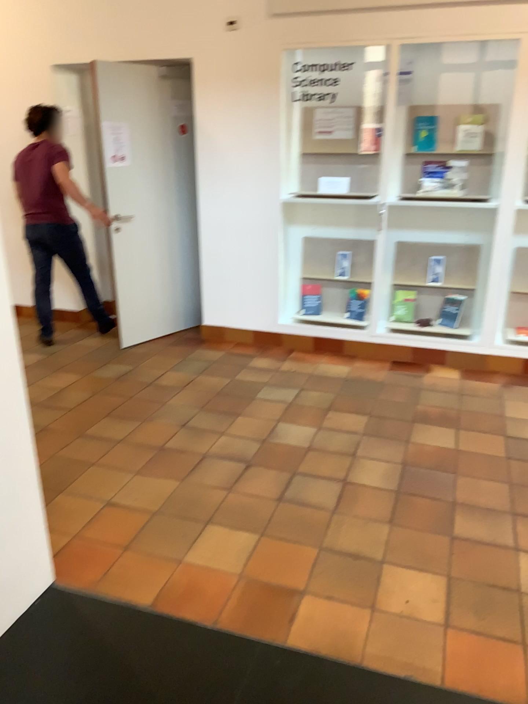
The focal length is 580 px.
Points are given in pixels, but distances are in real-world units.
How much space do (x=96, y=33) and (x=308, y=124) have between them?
5.54 feet

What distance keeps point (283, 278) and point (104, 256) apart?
1473 millimetres

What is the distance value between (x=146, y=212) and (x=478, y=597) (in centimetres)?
349

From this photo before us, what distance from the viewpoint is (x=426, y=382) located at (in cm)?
393

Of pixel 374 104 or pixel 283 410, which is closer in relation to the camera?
pixel 283 410

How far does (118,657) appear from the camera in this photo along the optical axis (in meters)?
1.85

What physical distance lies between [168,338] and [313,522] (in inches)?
101

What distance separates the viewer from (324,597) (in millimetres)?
2105

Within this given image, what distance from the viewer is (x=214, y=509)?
102 inches

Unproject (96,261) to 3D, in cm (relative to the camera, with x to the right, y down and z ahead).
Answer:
(-136, -68, 477)

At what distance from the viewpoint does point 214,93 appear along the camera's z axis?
4.23m

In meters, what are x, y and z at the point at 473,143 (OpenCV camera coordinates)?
(1.46, -1.40, 4.06)

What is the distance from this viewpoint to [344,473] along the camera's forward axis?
9.42 feet

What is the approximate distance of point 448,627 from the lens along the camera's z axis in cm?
197

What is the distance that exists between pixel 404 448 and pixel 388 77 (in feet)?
7.90

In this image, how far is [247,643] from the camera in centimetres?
191

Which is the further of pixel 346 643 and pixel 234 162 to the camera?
pixel 234 162

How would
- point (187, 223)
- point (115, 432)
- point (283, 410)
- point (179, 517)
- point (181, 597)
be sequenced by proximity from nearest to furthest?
point (181, 597)
point (179, 517)
point (115, 432)
point (283, 410)
point (187, 223)

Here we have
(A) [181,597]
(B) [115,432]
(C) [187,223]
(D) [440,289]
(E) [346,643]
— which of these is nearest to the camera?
(E) [346,643]

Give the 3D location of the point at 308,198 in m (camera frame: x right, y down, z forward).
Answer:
(0.34, -1.10, 4.39)

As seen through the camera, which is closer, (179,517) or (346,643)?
(346,643)

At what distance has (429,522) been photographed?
2.51 metres

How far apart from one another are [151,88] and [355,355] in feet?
8.06
